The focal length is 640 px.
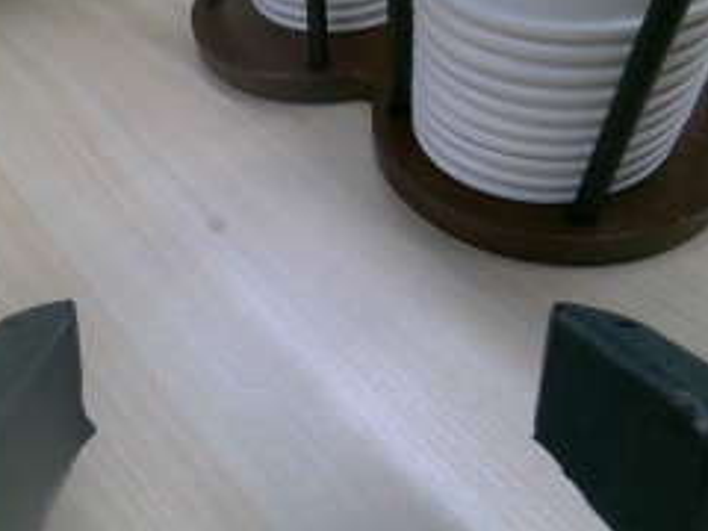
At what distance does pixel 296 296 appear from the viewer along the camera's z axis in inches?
7.04

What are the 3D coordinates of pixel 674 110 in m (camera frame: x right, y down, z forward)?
(0.076, -0.037, 0.170)

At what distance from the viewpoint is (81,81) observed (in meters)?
0.248

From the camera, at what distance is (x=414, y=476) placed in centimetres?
14.8

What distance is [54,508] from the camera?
0.470 feet

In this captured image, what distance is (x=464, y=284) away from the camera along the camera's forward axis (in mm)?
179

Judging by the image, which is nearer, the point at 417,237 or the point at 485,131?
the point at 485,131

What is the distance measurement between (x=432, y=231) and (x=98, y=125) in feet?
0.428

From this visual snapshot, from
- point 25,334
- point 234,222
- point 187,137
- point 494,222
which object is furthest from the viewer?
point 187,137

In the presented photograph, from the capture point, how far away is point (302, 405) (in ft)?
0.521

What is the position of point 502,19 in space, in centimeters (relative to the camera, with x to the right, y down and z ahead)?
(3.1, -5.2, 14.5)

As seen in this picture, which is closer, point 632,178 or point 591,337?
point 591,337

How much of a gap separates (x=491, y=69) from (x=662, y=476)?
10.3cm

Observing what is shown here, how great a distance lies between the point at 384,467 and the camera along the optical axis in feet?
0.489

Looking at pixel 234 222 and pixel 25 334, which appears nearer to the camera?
pixel 25 334

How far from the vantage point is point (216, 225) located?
0.644 feet

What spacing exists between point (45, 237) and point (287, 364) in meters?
0.095

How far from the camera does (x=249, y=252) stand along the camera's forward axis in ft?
0.620

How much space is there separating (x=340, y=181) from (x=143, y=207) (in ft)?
0.211

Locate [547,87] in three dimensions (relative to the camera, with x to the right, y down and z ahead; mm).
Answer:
(42, -39, 153)

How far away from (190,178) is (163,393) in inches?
3.11

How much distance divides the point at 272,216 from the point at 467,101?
0.066 meters

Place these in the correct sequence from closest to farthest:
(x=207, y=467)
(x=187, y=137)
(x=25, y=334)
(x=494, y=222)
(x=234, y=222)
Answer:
(x=25, y=334), (x=207, y=467), (x=494, y=222), (x=234, y=222), (x=187, y=137)
